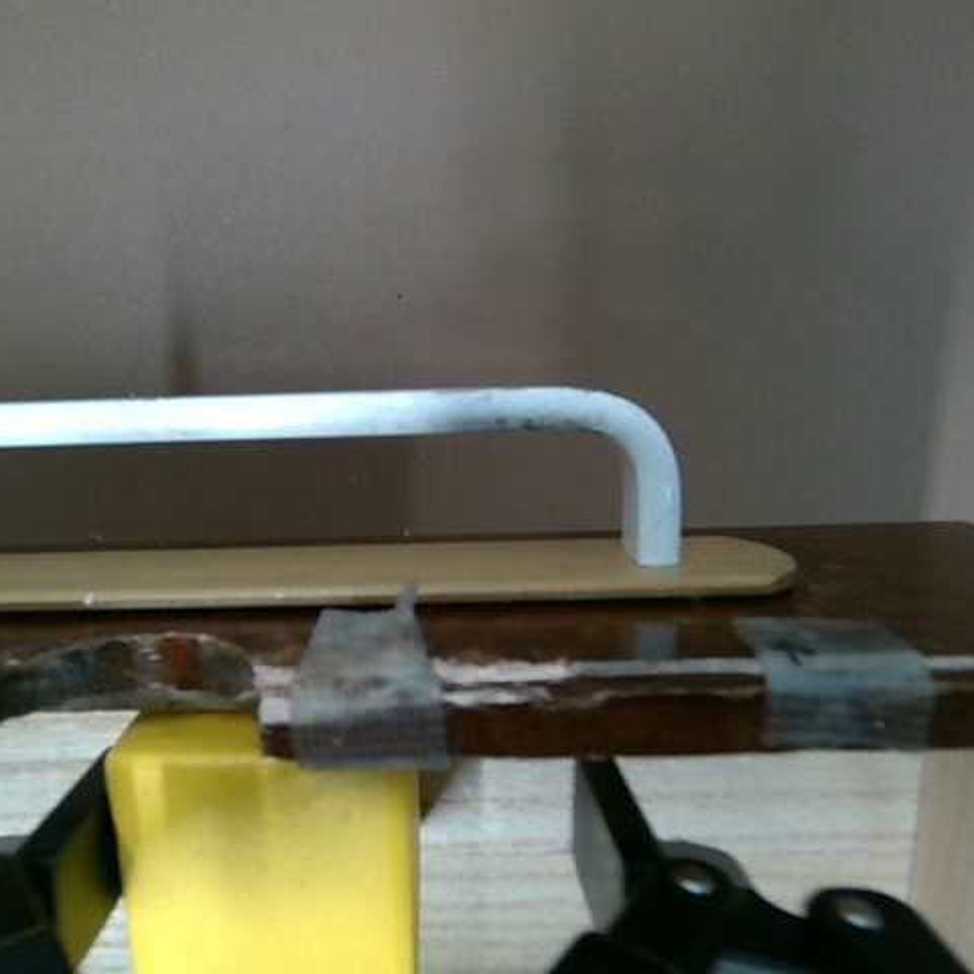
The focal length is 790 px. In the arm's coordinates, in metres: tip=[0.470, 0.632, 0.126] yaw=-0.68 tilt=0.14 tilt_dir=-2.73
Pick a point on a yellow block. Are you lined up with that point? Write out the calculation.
Yellow block: at (262, 863)
Where the gripper would land: (367, 776)
Gap right in the image: about -0.014 m
Gap up in the image: about 0.006 m (as if seen from straight overhead; perspective puts the point's pixel below the landing spot)
Image right, in the arm's axes = (cos(yaw), sin(yaw)) = (cos(-0.68), sin(-0.68)) = (0.778, -0.629)
Image up, in the arm's axes = (-sin(yaw), cos(yaw)) = (0.629, 0.778)
Move = gap right * image right + gap up * image up = -0.014 * (0.778, -0.629) + 0.006 * (0.629, 0.778) = (-0.007, 0.013) m
Target = tip + move = (0.470, 0.632) + (-0.007, 0.013) = (0.463, 0.645) m
Distance to move = sqrt((-0.007)^2 + 0.013^2) = 0.015 m
Lined up (within 0.02 m)? 0.015 < 0.02, so yes
